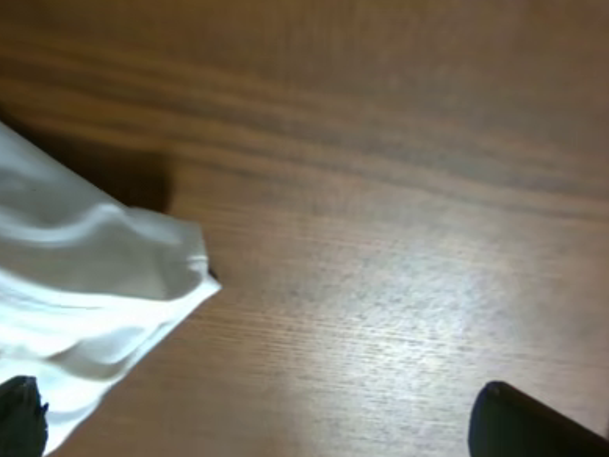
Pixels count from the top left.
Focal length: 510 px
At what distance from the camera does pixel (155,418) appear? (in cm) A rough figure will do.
Roughly 24 centimeters.
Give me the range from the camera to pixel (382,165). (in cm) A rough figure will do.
It's roughly 20 centimeters from the lens.
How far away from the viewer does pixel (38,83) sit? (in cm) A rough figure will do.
Approximately 17 centimeters.
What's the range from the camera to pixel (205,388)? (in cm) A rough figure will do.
Estimated at 24 centimeters.
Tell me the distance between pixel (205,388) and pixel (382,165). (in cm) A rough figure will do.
Straight line: 13 centimeters.
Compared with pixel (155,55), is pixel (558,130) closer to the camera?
No
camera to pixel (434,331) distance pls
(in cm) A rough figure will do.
It's 24 centimeters away.
